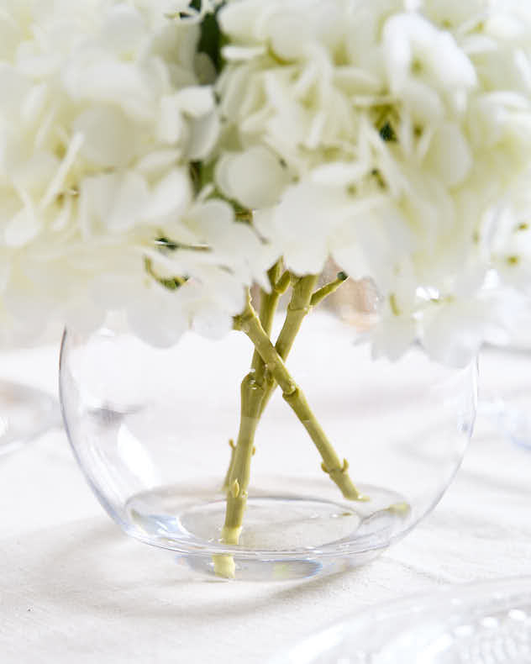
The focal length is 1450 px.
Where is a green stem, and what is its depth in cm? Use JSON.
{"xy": [257, 360], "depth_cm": 51.9}
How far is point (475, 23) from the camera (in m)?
0.416
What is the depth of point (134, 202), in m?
0.406
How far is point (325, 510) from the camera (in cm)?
54.0
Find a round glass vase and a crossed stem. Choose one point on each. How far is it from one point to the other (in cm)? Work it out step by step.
Round glass vase: at (289, 488), depth: about 53.8 cm
Crossed stem: at (260, 400), depth: about 52.2 cm
Offset across the image: about 3.5 cm
Depth offset = 53.8 - 52.2 = 1.6 cm
Total distance = sqrt(offset across the image^2 + depth offset^2) = sqrt(3.5^2 + 1.6^2) = 3.8 cm
